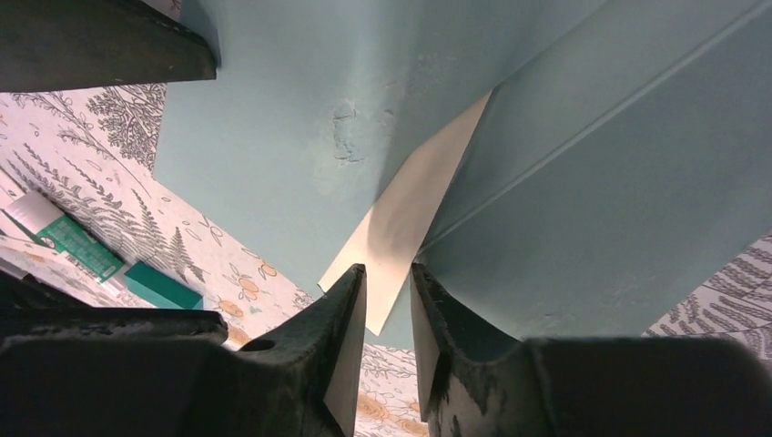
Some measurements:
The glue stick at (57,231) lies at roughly 246 mm from the camera.
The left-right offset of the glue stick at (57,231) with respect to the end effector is 209 mm to the left.
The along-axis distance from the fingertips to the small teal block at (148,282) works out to 52 mm.
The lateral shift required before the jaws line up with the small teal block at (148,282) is 157 mm to the left.
